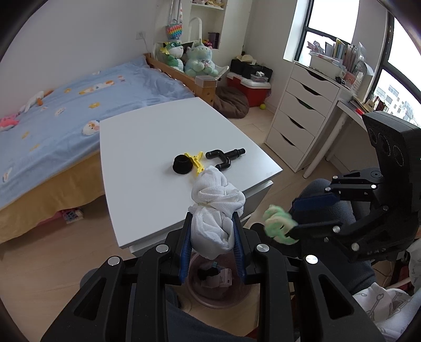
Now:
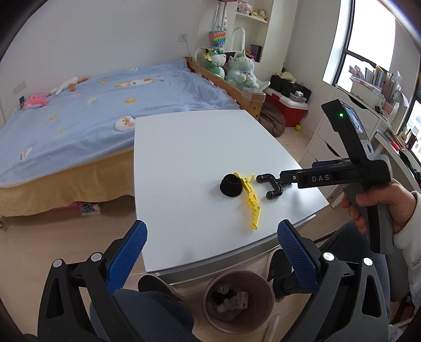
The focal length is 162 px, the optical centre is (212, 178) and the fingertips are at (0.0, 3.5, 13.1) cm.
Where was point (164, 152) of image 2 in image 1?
[125, 147]
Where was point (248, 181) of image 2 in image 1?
[197, 158]
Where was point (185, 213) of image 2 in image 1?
[145, 193]
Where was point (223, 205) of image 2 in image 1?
[177, 181]
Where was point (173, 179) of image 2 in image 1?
[133, 168]
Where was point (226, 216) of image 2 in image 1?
[180, 190]
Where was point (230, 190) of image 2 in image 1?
[181, 168]
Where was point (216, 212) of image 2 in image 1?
[171, 189]
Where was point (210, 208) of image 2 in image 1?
[167, 186]
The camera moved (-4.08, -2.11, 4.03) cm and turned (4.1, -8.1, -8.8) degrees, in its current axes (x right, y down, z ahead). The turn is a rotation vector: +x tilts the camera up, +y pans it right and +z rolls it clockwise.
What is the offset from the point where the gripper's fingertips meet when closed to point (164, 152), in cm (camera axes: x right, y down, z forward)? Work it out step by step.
In image 1: (125, 147)
Lens distortion: too large to triangulate
Estimated depth: about 30.8 cm
Right of the camera: about -9.5 cm
Down from the camera: about -5.0 cm
Offset = (right, down, depth) - fingertips = (-9.5, -5.0, 30.8) - (0.0, 3.5, 13.1) = (-9.5, -8.5, 17.7) cm
Is that point where the fingertips would close? no
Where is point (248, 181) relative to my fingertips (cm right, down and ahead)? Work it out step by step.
In image 1: (197, 158)
Lens distortion: small
Without the rotation = (197, 158) rotated by (-4.1, 8.1, 8.8) degrees = (222, 169)
Shift in x = 222 - 248 = -26 px
Pixels from centre = 222 - 212 = 10 px
Depth = (focal length * move right - pixels from centre * move ahead) / shift = (162 * (-4.08) - 10 * 4.03) / (-26) = (-660.96 - 40.3) / (-26) = -701.26 / (-26) = 27.0 cm
Right of the camera = (x - centre x) * depth / focal length = (248 - 212) * 27.0 / 162 = 6.0 cm
Down from the camera = (y - centre y) * depth / focal length = (181 - 178) * 27.0 / 162 = 0.5 cm
Offset = (right, down, depth) - fingertips = (6.0, 0.5, 27.0) - (0.0, 3.5, 13.1) = (6.0, -3.0, 13.9) cm
Is that point where the fingertips would close? no
